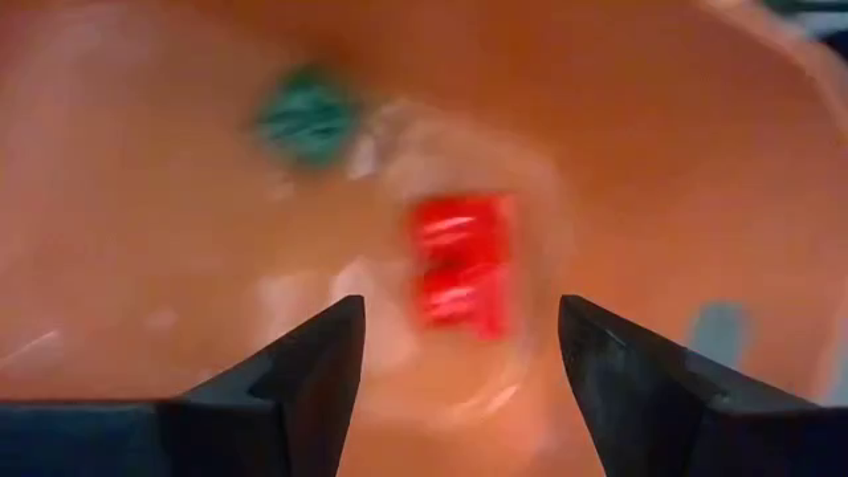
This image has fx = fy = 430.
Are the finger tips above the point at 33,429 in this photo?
yes
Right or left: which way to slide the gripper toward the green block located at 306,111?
left
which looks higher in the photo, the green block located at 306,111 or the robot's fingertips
the green block located at 306,111
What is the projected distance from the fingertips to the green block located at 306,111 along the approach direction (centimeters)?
9.5 centimeters
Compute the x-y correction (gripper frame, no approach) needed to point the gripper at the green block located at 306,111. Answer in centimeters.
6.2 centimeters to the left, 4.5 centimeters up
